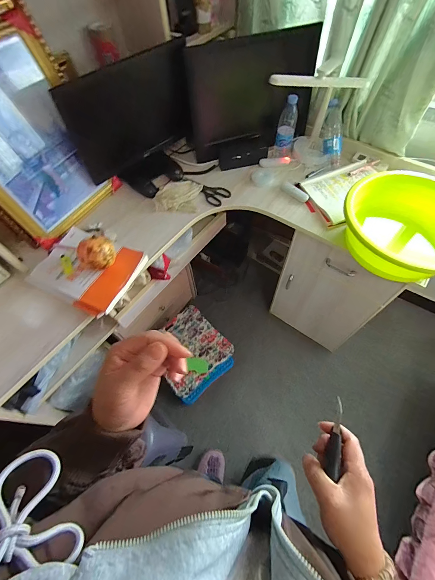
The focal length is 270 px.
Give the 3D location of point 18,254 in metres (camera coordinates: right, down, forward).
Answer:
(-0.662, -0.119, 0.886)

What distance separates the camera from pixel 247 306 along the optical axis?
1657 mm

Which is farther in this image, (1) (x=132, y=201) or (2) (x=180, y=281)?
(2) (x=180, y=281)

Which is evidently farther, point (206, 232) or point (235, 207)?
point (206, 232)

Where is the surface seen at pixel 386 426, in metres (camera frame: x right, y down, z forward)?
(0.936, 0.756, 1.470)

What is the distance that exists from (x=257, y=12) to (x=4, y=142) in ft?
3.010

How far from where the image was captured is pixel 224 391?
141.3cm

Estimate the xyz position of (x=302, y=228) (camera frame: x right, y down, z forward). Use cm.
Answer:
(29.3, -21.3, 91.8)

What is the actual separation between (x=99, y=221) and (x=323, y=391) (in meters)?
1.396

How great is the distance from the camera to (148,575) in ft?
0.505

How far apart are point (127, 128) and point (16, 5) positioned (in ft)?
1.169

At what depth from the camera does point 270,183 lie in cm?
99.9

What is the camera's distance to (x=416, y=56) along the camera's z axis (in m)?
0.773

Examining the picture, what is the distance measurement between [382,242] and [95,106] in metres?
1.496

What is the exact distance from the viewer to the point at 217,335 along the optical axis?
126.8 centimetres

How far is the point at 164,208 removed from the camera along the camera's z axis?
37.42 inches

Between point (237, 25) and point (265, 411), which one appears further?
point (265, 411)

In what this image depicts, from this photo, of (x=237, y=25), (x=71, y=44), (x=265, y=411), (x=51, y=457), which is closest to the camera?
(x=51, y=457)

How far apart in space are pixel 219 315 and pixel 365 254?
969mm

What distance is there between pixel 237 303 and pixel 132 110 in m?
1.112

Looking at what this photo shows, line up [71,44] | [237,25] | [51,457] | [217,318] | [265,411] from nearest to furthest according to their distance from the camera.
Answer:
[51,457]
[71,44]
[237,25]
[265,411]
[217,318]

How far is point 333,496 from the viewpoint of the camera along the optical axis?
28.1 cm

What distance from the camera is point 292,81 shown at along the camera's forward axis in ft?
2.380
